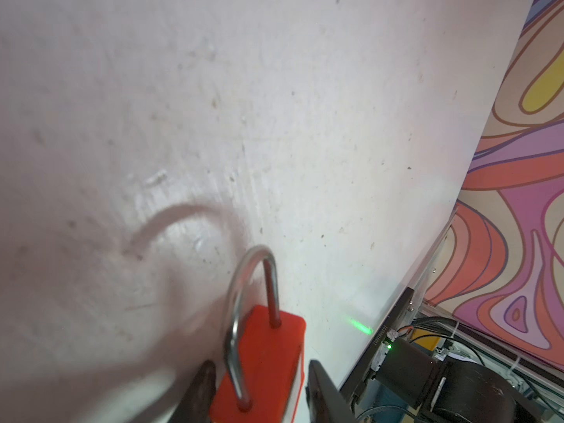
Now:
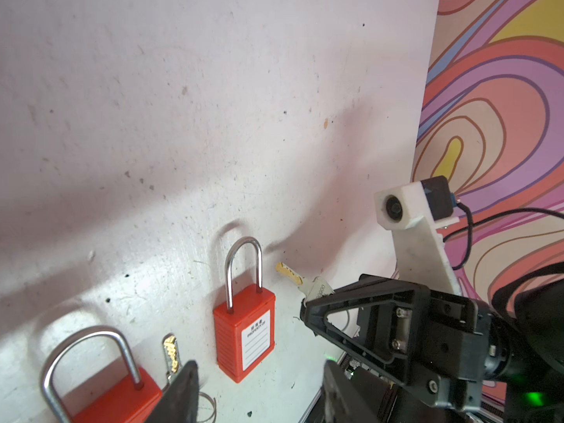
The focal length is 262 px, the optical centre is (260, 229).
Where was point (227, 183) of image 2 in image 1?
[193, 117]
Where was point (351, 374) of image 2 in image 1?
[388, 347]
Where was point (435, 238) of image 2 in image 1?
moved
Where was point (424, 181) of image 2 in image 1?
moved
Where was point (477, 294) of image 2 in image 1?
[555, 251]
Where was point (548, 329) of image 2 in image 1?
moved
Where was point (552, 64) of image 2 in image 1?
out of view
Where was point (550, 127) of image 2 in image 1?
out of view
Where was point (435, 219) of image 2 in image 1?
moved
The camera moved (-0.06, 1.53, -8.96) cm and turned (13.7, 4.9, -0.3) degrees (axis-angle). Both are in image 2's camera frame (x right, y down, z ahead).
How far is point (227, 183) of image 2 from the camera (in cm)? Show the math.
Match in image 1: (193, 117)
Lens distortion: small, but non-square pixels can throw off triangulation
Depth by eye ≈ 14.9 cm
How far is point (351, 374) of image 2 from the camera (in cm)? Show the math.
Match in image 1: (388, 347)
Lens distortion: small, but non-square pixels can throw off triangulation
Depth by eye ≈ 39.8 cm
